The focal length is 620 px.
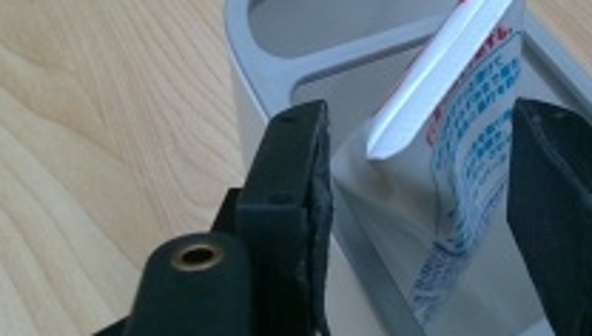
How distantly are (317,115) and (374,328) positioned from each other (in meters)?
0.035

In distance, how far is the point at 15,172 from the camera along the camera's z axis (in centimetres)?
26.1

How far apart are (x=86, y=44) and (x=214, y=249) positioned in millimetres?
253

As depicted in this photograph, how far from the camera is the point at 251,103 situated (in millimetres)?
148

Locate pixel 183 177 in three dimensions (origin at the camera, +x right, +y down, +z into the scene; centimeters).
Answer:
(-4.5, 0.3, 26.2)

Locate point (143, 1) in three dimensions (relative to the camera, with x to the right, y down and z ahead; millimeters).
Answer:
(-75, -84, 314)

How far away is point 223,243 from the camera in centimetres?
7.1

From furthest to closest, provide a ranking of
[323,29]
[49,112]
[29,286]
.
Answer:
[49,112], [29,286], [323,29]

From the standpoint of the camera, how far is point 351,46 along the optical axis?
0.501 feet

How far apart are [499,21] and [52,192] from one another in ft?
0.701

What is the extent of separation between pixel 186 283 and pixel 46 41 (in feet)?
0.866

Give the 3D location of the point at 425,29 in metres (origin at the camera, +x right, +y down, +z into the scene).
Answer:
(0.035, -0.037, 0.160)

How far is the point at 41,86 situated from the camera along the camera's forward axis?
0.932 feet

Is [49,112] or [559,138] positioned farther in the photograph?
[49,112]

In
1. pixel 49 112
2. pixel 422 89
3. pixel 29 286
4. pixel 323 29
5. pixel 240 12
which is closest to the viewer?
pixel 422 89

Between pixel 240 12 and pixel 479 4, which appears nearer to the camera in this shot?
pixel 479 4

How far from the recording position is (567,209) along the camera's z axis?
0.074m

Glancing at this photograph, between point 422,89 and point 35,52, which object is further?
point 35,52

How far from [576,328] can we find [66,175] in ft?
0.739

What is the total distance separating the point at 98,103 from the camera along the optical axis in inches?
11.03

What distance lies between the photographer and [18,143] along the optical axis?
0.268m

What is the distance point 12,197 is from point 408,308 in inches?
7.87

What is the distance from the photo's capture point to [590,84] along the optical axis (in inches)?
5.79
